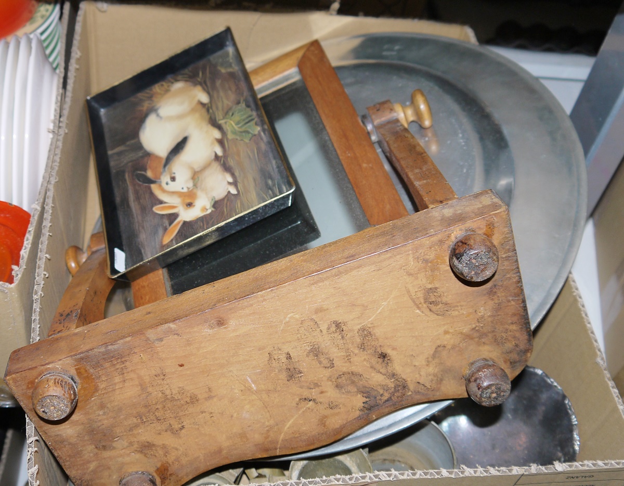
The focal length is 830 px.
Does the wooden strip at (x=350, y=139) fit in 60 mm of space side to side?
Yep
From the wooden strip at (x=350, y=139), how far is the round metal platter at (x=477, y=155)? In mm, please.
~112 mm
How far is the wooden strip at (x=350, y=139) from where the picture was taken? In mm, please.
691 mm, roughly.
